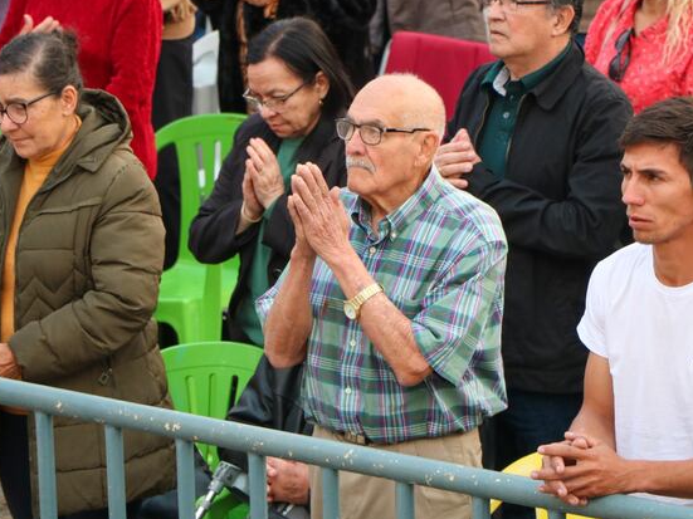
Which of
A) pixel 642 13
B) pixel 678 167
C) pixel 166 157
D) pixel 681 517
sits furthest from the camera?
pixel 166 157

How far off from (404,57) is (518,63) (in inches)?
170

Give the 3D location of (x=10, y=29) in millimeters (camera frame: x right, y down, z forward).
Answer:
(-1340, -919, 13001)

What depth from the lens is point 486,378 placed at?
7981 millimetres

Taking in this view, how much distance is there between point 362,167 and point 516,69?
1800 mm

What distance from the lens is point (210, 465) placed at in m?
9.98

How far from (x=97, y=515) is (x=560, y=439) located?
137 cm

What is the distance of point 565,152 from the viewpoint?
9456mm

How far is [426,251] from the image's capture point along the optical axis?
7.77 meters

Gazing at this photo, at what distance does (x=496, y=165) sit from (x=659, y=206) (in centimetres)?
261

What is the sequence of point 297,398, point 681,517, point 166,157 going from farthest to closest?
point 166,157 → point 297,398 → point 681,517

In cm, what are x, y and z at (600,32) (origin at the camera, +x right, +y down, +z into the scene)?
(95, -85, 1218)

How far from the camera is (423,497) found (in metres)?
7.84

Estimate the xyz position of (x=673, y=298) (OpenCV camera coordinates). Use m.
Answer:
(0.70, 0.08, 7.02)

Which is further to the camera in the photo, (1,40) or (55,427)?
(1,40)

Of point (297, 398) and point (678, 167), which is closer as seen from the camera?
point (678, 167)

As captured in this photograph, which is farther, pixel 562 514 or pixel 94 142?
pixel 94 142

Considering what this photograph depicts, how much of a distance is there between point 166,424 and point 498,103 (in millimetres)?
3286

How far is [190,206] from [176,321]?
842 mm

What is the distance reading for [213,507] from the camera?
9.34 meters

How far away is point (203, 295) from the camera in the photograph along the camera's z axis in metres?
13.1

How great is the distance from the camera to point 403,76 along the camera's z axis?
8.26m

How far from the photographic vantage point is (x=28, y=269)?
933cm
